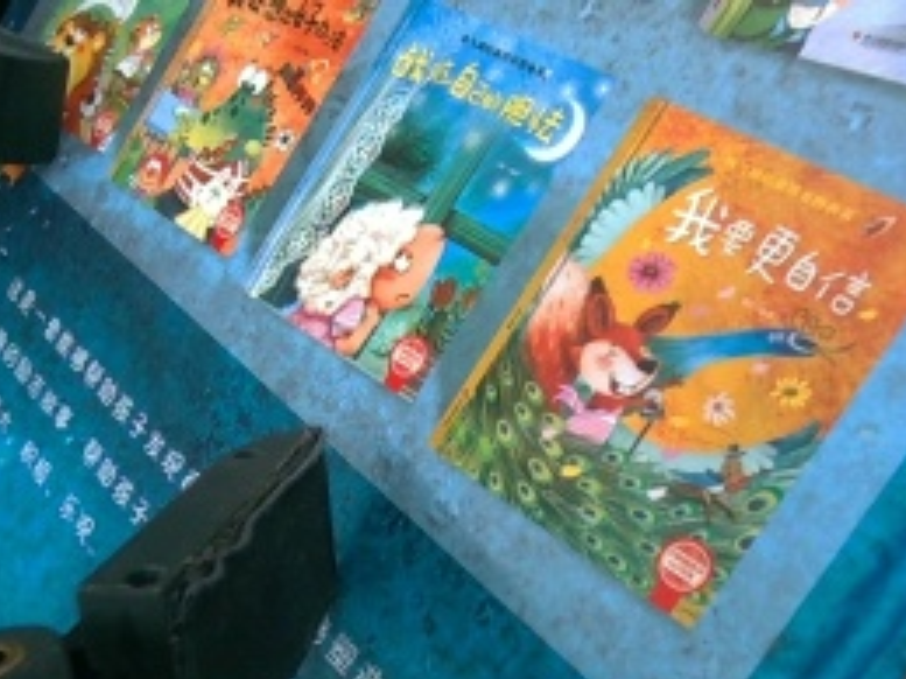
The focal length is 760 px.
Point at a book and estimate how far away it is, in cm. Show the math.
Location: (732, 281)
Endpoints: (558, 537), (810, 162)
Size in the image = √((810 − 558)² + (537 − 162)²) = 452 px
Real size ≈ 4.6 cm
Distance from the camera = focal length × real size / size in the image = 760 × 4.6 / 452 = 7.7 cm
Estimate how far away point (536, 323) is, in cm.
8.5
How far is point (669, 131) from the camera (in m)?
0.082
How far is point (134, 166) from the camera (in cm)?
13.9
